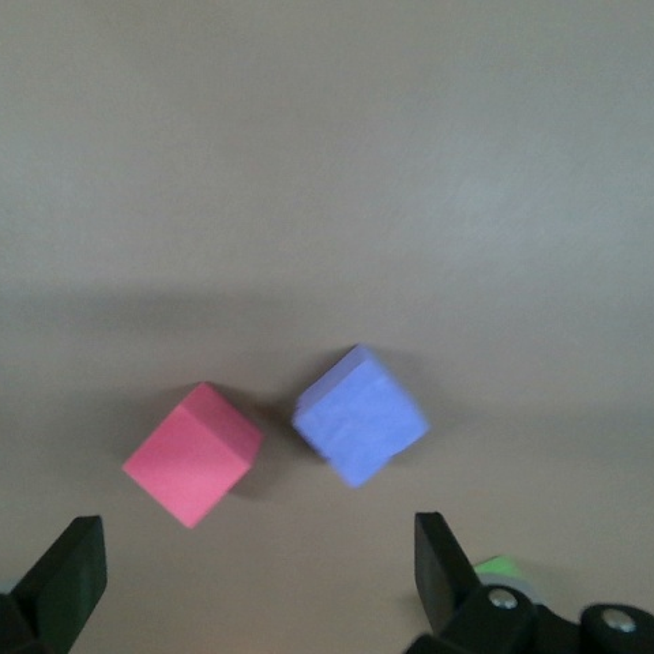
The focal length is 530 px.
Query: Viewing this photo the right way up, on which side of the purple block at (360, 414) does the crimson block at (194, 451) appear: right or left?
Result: Left.
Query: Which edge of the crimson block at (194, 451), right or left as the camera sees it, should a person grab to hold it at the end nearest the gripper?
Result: Right.
